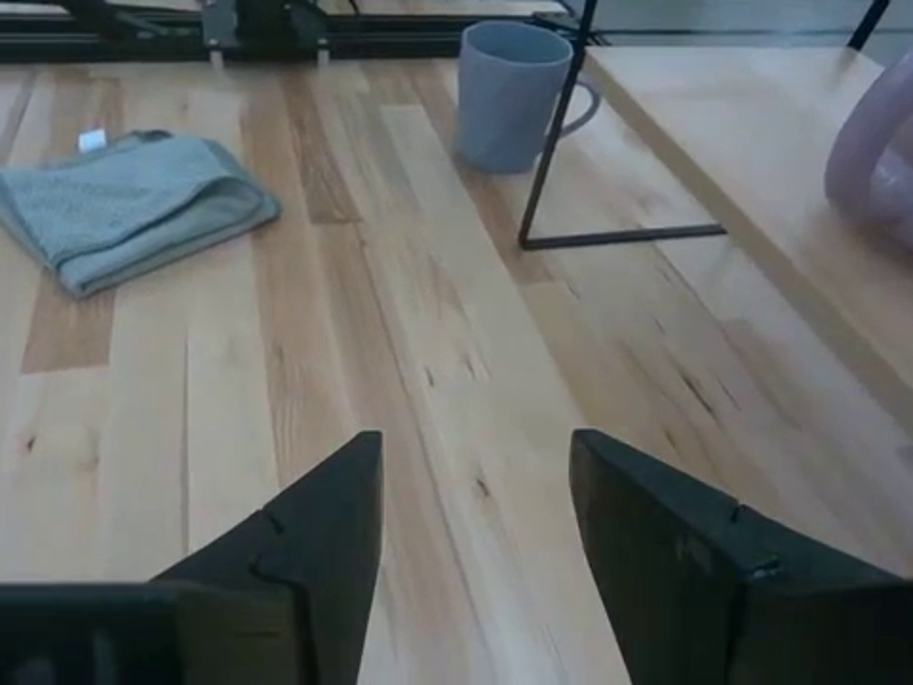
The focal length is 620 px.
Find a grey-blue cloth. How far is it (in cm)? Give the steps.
Position in the image: (132, 206)
Edges: (13, 237), (252, 180)
Apparent size = √((252 − 13)² + (237 − 180)²) = 246 px
Physical size ≈ 16.1 cm
Distance = focal length × physical size / apparent size = 620 × 16.1 / 246 = 40.6 cm
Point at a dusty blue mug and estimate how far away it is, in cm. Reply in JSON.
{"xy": [524, 84], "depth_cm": 46.8}
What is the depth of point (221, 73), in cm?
61.5
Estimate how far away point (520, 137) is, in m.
0.503
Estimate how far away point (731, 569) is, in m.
0.060
